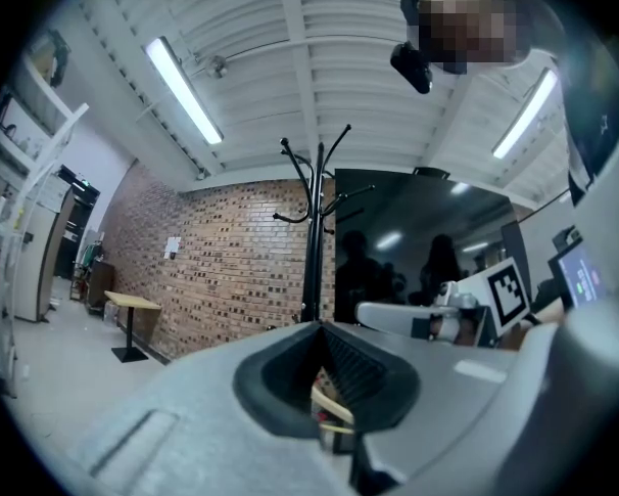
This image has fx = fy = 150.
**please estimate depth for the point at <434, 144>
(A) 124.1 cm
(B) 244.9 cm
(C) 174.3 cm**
A

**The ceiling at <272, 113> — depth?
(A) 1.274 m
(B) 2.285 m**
A

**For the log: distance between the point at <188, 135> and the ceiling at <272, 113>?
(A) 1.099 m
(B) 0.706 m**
A

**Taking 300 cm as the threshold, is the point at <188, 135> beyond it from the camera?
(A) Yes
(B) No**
B

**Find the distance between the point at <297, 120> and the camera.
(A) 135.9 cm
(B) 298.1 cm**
A

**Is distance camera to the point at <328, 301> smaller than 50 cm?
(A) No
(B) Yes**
A

